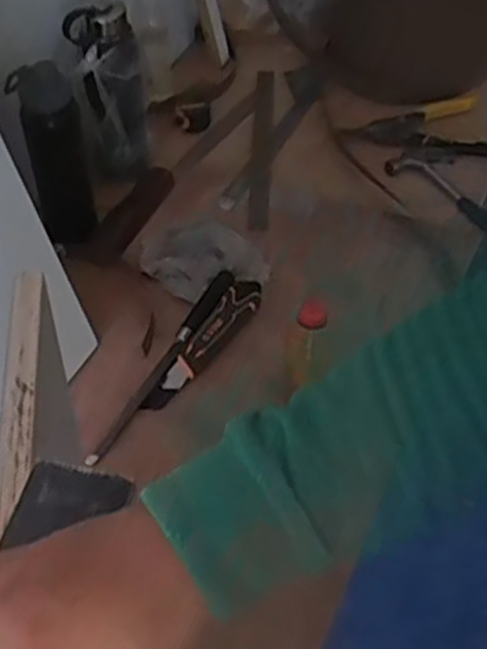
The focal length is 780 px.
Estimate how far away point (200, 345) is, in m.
1.00
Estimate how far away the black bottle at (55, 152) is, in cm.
108.9
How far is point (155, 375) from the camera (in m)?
0.98
